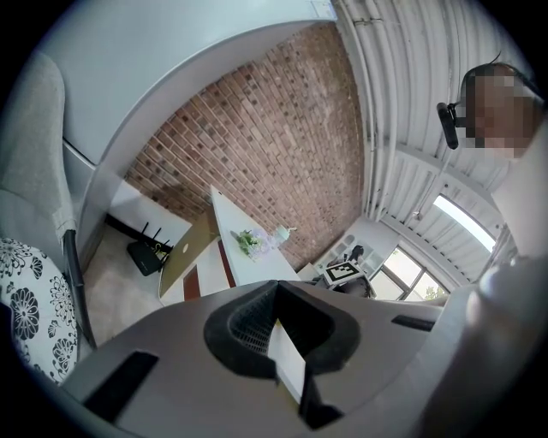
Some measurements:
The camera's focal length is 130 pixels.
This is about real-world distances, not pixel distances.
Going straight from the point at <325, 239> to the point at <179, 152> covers 2.74 m.
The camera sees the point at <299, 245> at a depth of 2.14 m.
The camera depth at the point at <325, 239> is 2.63 m.
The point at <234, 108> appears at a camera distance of 0.69 m.
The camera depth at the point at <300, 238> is 2.03 m.
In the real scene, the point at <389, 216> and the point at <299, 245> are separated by 2.51 m, point to point.
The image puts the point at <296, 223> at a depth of 1.75 m.
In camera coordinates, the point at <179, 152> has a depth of 0.67 m.
